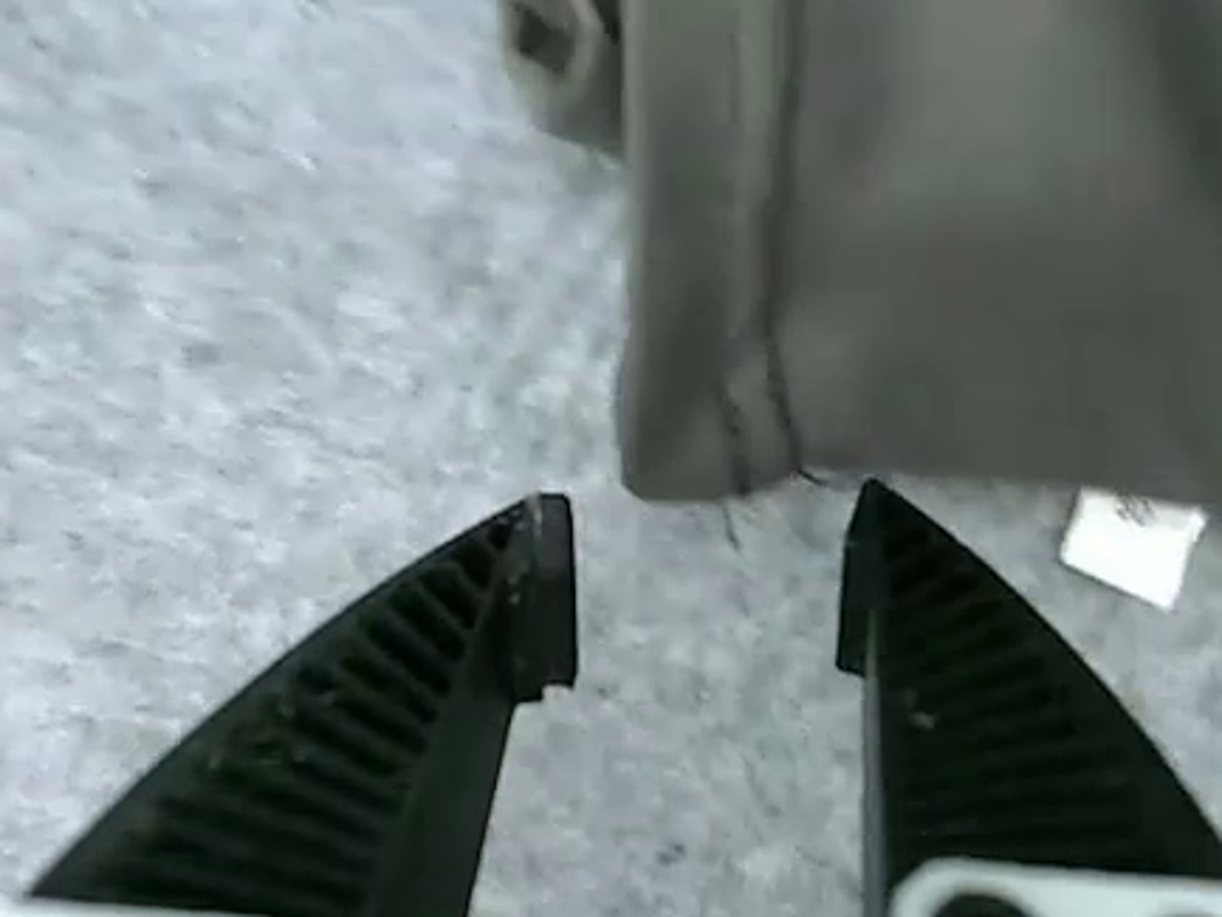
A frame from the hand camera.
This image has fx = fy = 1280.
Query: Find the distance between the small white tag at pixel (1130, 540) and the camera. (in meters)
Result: Around 0.17 m.
